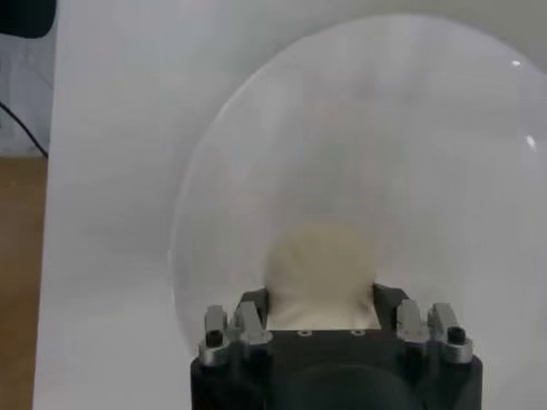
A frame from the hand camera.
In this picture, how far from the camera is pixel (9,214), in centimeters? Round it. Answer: ~91 centimeters
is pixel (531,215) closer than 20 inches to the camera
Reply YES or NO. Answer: YES
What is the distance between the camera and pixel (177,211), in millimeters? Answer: ~232 millimeters
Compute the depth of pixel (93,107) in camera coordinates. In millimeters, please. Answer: ~238 millimeters
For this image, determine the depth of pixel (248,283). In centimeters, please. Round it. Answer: ~24 centimeters
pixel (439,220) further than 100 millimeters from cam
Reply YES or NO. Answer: YES
